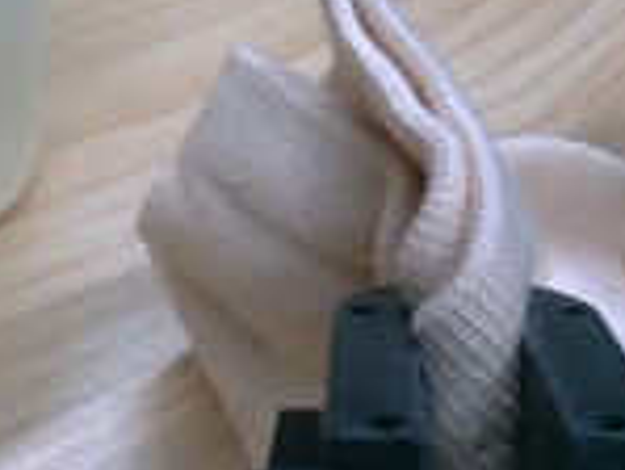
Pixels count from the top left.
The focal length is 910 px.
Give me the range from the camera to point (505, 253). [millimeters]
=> About 83mm
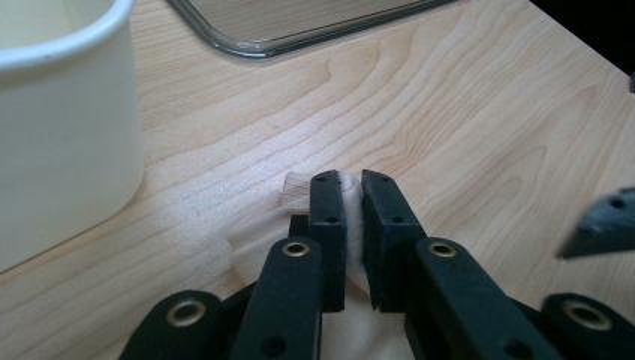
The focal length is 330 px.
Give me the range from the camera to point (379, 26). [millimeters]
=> About 244mm
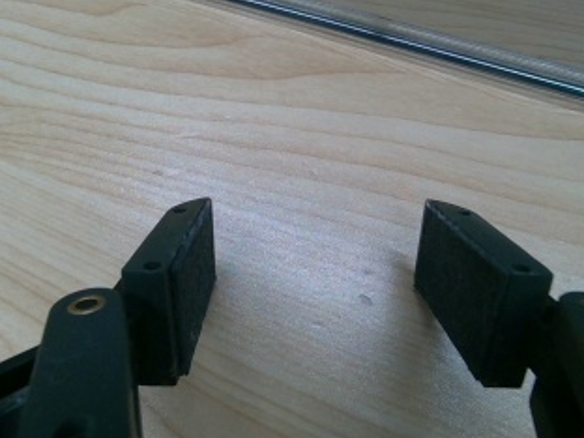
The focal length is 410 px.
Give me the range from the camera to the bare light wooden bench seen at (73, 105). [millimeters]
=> About 135mm
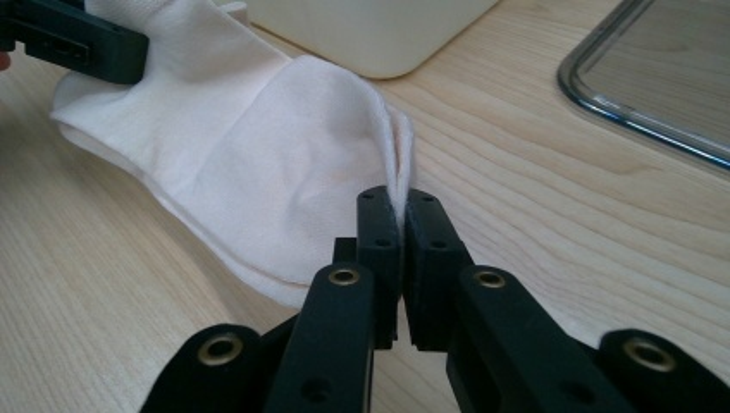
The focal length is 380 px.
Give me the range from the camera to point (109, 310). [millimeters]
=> About 146mm
